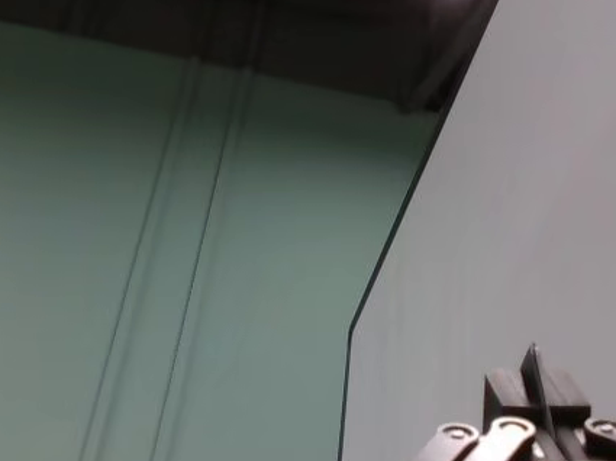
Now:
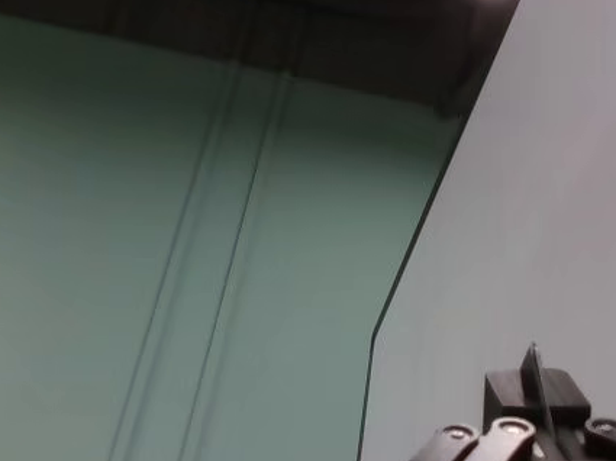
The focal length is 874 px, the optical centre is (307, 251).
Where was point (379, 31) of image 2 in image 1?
[338, 27]
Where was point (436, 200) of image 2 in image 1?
[414, 198]
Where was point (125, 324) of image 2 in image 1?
[92, 324]
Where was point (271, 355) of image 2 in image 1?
[241, 352]
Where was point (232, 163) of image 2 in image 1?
[196, 160]
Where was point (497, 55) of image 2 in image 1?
[475, 56]
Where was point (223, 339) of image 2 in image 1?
[192, 338]
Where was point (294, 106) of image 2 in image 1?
[257, 103]
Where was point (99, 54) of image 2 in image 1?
[57, 52]
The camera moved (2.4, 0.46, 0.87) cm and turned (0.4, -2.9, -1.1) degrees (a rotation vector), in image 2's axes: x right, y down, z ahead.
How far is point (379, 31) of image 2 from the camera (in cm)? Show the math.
Same point in image 1: (338, 27)
Lens distortion: small
With the camera's turn undone = (338, 27) rotated by (-0.4, 2.9, 1.1) degrees = (387, 34)
Parallax in x = 387 − 379 = 8 px, too small to triangulate
Depth ≈ 241.3 cm
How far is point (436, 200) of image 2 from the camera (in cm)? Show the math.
Same point in image 1: (414, 198)
Lens distortion: small
With the camera's turn undone = (414, 198) rotated by (-0.4, 2.9, 1.1) degrees = (460, 206)
Parallax in x = 460 − 436 = 24 px
Pixels from centre = 460 − 307 = 153 px
Depth = (focal length × move right − pixels from centre × move ahead) / parallax = (874 × 2.4 − 153 × 0.87) / 24 = (2097.6 − 133.11) / 24 = 1964.49 / 24 = 81.9 cm
